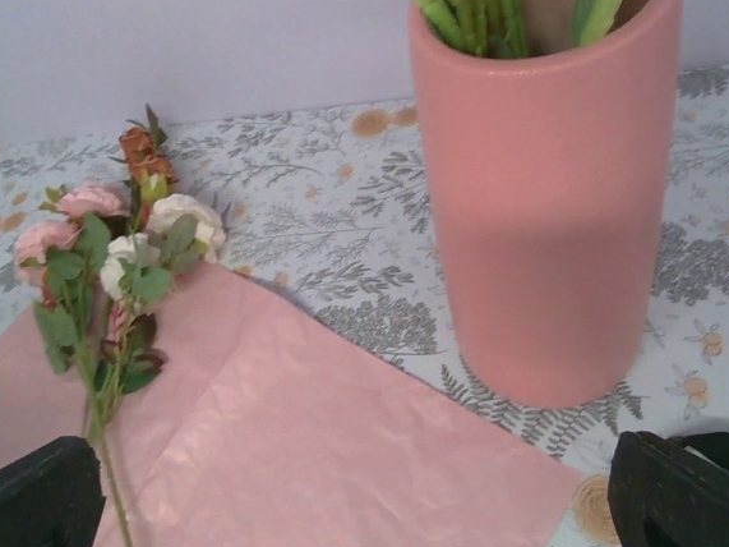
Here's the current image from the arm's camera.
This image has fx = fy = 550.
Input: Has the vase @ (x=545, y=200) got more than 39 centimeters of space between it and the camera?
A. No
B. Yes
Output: A
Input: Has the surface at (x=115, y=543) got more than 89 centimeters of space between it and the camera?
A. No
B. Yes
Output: A
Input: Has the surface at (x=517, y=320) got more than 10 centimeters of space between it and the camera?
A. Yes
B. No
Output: A
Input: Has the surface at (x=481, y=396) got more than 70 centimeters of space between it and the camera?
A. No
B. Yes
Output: A
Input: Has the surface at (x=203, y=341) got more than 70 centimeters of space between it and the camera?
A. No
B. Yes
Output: A
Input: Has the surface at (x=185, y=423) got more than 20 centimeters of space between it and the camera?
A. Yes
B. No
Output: A
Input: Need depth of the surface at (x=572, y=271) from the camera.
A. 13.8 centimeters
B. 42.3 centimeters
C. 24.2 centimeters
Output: C
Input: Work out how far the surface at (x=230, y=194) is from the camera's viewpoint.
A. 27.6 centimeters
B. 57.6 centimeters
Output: B
